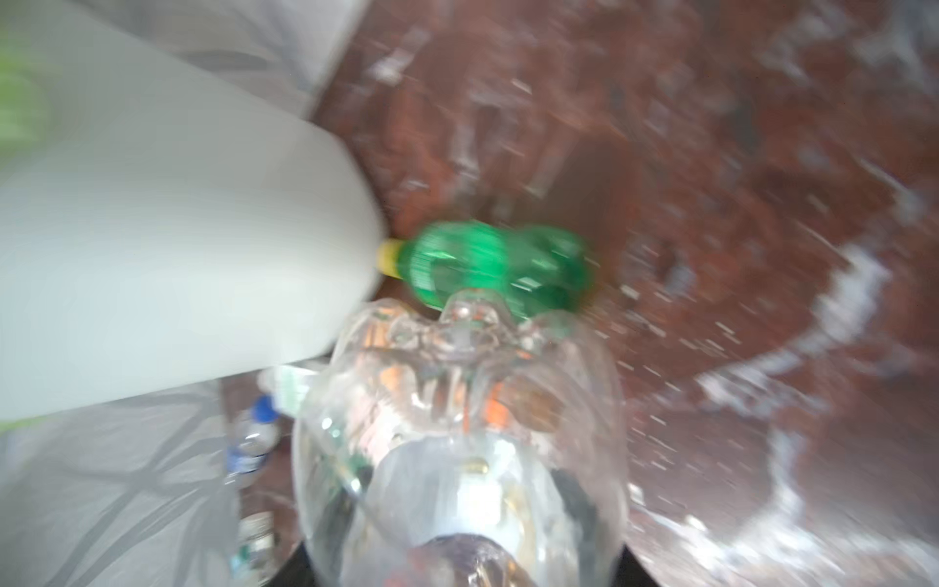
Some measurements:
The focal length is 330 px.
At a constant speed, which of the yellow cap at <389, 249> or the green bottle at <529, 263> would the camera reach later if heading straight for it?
the yellow cap

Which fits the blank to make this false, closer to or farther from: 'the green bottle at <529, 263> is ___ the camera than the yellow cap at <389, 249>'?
farther from

